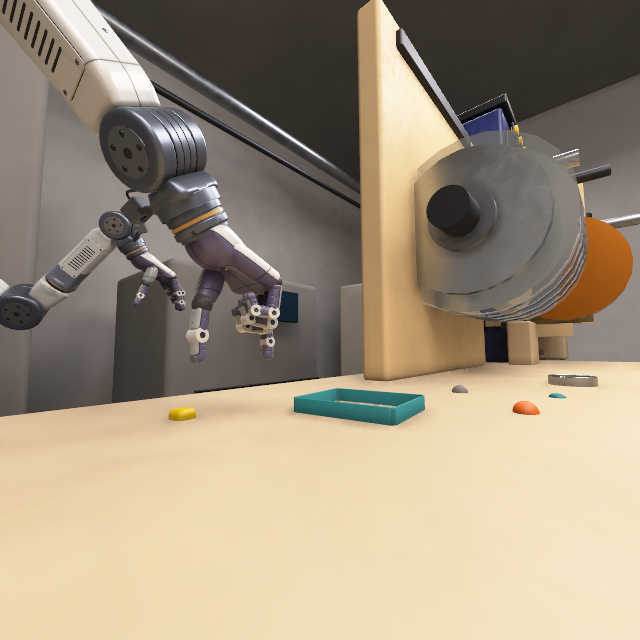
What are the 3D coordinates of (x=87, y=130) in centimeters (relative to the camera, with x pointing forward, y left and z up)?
(241.4, 175.1, 142.7)

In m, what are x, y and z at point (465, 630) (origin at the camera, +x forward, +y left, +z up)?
(0.101, -0.046, -0.097)

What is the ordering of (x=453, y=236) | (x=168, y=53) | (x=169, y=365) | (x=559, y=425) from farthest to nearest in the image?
(x=168, y=53), (x=169, y=365), (x=453, y=236), (x=559, y=425)

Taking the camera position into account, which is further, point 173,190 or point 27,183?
point 27,183

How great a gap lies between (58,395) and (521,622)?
282.2cm

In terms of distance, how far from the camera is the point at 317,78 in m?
3.179

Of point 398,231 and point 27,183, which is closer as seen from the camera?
point 398,231

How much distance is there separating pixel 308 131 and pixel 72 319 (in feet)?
10.804

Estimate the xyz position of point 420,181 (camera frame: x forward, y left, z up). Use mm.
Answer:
(999, -313, 432)

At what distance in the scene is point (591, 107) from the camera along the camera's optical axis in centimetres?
337.9

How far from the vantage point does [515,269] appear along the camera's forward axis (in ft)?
2.674

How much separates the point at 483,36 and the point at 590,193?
6.220ft

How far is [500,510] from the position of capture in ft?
0.570

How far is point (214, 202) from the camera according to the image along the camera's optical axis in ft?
1.058

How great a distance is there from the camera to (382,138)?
87.8cm

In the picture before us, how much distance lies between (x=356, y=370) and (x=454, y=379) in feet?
9.573

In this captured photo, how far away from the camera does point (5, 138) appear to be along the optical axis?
1075 mm

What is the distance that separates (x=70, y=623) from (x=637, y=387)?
94.3cm

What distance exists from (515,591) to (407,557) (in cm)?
3.9

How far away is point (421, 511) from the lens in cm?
17.3

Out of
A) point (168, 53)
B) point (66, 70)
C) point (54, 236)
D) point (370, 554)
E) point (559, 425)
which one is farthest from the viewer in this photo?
point (54, 236)

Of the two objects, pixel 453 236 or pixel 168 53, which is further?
pixel 168 53

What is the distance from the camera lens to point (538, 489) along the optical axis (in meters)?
0.199
